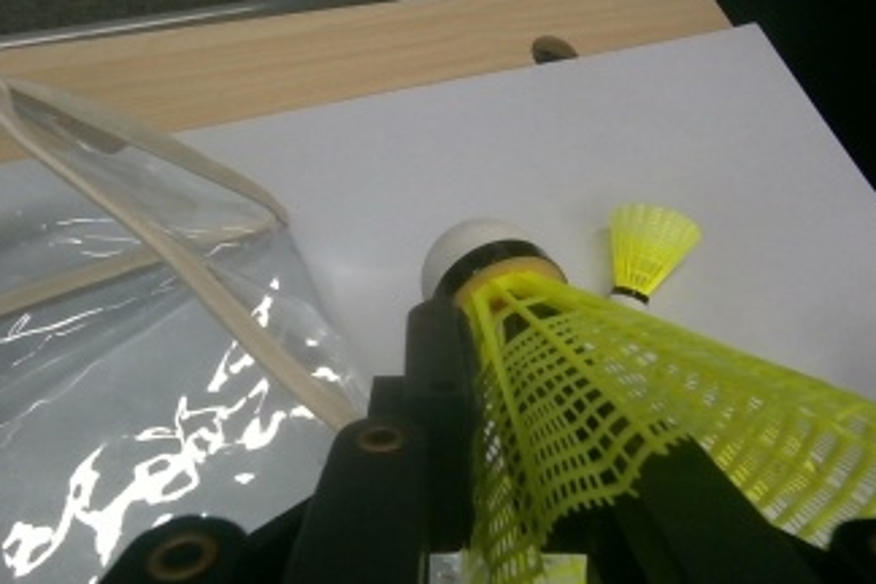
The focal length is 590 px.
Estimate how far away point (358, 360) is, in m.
0.357
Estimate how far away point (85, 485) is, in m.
0.295
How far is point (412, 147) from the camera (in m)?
0.425
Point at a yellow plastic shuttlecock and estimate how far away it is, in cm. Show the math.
Position in the image: (652, 231)
Endpoints: (654, 206), (654, 290)
Size in pixels = 290 - 206 = 84 px
Actual size ≈ 5.8 cm
Depth = focal length * actual size / size in pixels = 590 * 5.8 / 84 = 40.7 cm
